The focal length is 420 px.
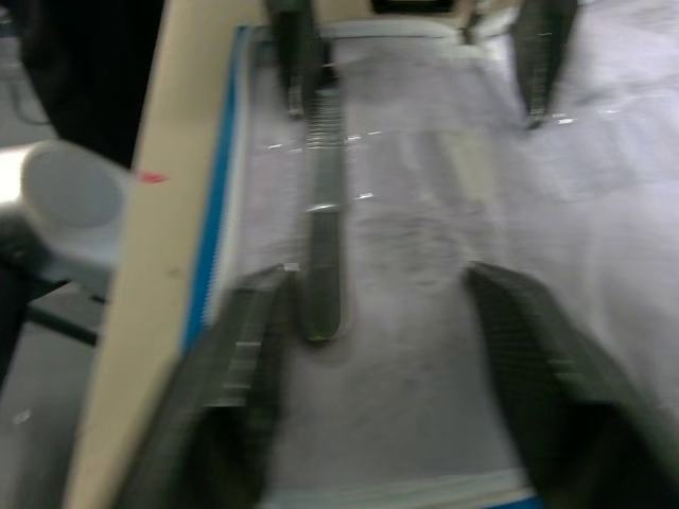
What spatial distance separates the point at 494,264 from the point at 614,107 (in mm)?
71

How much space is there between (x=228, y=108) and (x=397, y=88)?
0.056 m

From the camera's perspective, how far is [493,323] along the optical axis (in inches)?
3.29

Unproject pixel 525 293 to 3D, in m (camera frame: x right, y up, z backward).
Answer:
(0.034, -0.008, -0.076)

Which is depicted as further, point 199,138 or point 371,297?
point 199,138

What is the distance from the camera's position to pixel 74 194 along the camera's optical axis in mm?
278

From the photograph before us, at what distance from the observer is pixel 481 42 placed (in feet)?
0.486

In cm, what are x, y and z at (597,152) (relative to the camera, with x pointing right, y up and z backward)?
(7.5, 2.8, -11.9)

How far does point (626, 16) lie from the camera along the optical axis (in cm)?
15.2

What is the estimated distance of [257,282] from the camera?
8.7cm

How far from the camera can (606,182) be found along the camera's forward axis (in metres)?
0.113

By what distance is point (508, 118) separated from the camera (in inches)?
5.10

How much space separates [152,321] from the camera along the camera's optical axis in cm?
9.9

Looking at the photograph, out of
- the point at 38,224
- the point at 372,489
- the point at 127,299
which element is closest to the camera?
the point at 372,489

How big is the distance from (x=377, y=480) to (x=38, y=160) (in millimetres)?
292

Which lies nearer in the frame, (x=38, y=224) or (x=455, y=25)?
(x=455, y=25)

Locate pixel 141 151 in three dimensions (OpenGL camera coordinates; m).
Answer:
(-0.062, 0.031, -0.129)

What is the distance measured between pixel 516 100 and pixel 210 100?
100 millimetres

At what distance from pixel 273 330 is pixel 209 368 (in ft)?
0.053

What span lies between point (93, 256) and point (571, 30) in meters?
0.289

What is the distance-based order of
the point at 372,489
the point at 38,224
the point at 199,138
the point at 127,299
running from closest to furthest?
the point at 372,489 < the point at 127,299 < the point at 199,138 < the point at 38,224

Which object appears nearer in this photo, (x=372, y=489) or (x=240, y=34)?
(x=372, y=489)

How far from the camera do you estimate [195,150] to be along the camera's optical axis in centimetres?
12.6
